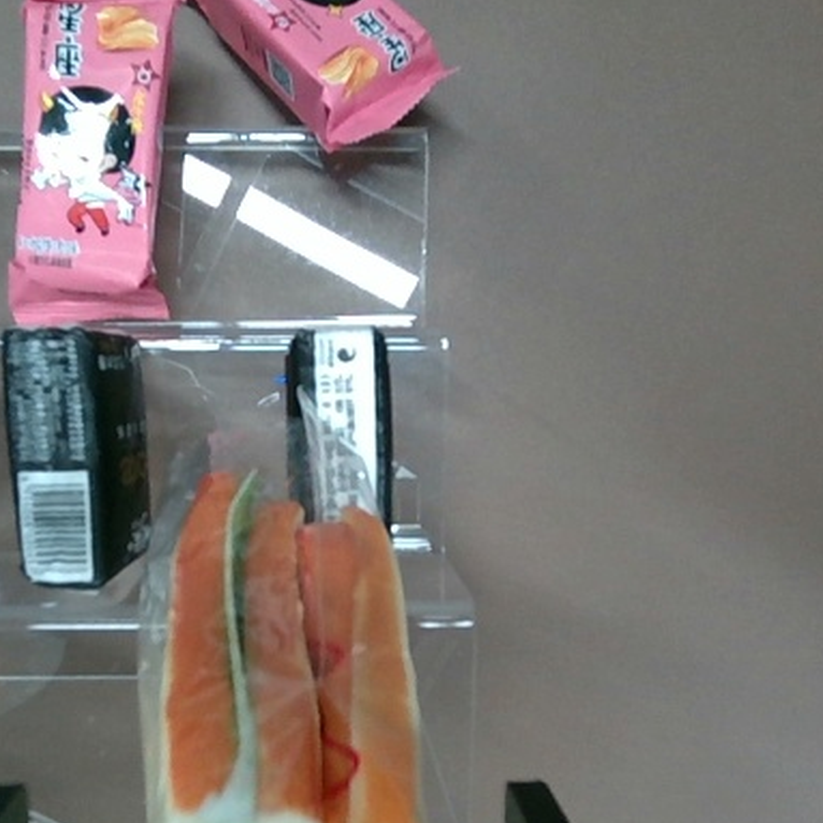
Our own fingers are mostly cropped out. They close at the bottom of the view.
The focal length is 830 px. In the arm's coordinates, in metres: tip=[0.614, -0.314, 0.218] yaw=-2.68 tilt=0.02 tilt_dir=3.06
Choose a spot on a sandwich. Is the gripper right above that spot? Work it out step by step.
Sandwich: pixel (276, 744)
Where the gripper would land: (275, 792)
Gap right in the image ≈ 0.002 m
Gap up in the image ≈ 0.017 m
Image right, in the arm's axes = (cos(yaw), sin(yaw)) = (cos(-2.68), sin(-2.68)) = (-0.895, -0.445)
Image up, in the arm's axes = (-sin(yaw), cos(yaw)) = (0.445, -0.895)
Move = gap right × image right + gap up × image up = 0.002 × (-0.895, -0.445) + 0.017 × (0.445, -0.895) = (0.006, -0.016) m
Goal = tip + move = (0.614, -0.314) + (0.006, -0.016) = (0.620, -0.330) m
Length of the move = √(0.006² + (-0.016)²) = 0.017 m
Lined up (within 0.02 m)? 0.017 < 0.02, so yes
